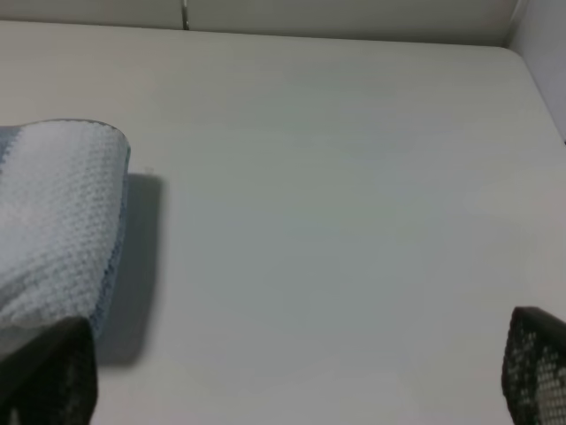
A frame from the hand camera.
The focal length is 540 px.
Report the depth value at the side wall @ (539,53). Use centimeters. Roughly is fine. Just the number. 63
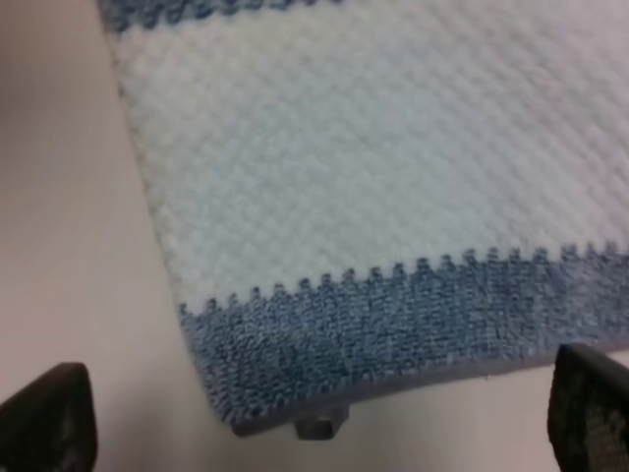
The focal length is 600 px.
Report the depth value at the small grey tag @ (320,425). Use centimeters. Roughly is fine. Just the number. 24
